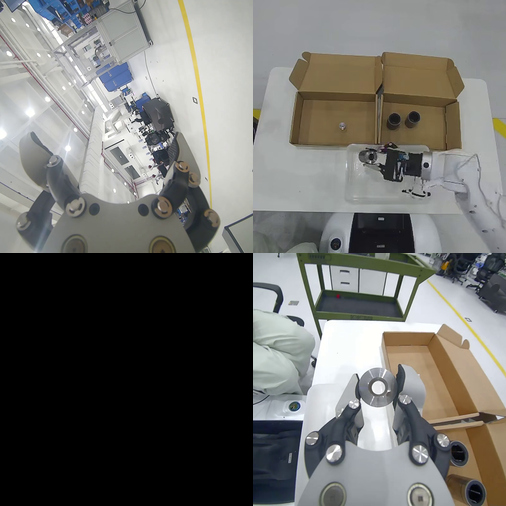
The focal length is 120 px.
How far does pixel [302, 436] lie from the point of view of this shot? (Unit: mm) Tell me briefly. I'd say 208mm.
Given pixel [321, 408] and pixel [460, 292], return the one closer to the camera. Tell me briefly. Closer: pixel [321, 408]
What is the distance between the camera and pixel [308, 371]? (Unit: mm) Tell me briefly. About 1004mm.
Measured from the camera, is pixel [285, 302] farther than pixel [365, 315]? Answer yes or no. Yes
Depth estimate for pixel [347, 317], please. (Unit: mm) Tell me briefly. 796mm.
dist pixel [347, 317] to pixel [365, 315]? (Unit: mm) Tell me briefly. roughly 132mm
